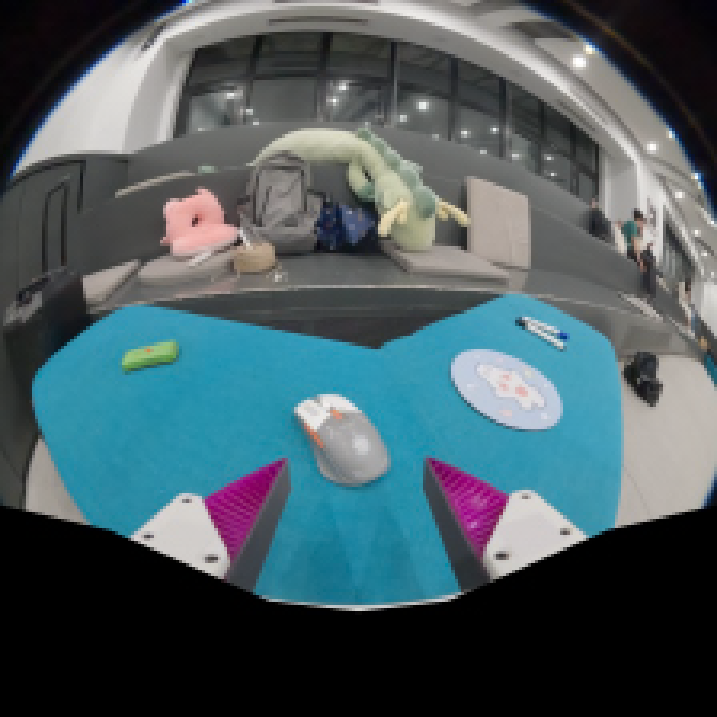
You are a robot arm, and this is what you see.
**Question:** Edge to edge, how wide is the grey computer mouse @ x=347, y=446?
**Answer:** 0.059 metres

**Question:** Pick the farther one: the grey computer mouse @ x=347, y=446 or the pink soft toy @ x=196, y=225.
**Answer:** The pink soft toy

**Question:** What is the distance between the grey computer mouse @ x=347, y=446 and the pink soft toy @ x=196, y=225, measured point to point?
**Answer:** 1.142 metres

